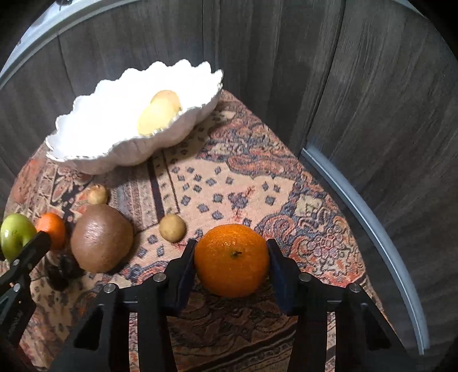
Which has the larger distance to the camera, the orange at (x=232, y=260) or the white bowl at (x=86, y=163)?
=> The white bowl
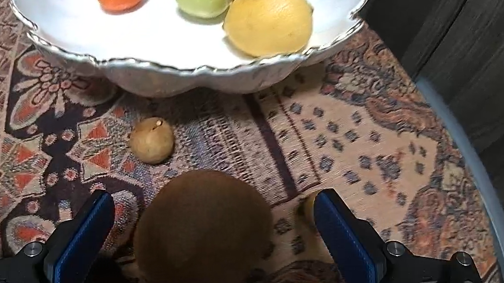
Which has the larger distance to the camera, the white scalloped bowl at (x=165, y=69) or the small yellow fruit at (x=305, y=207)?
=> The small yellow fruit
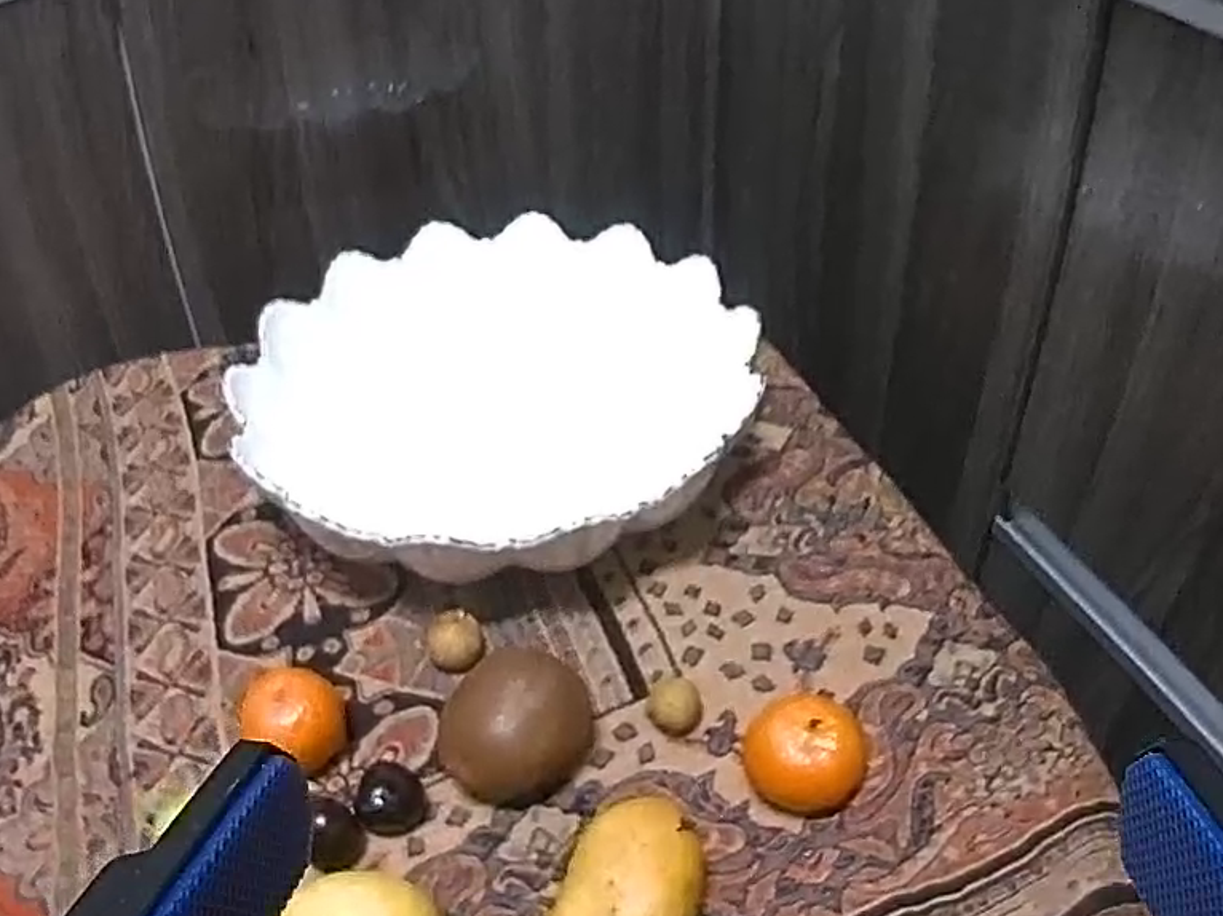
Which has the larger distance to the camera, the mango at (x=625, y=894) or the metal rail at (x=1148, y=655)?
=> The metal rail
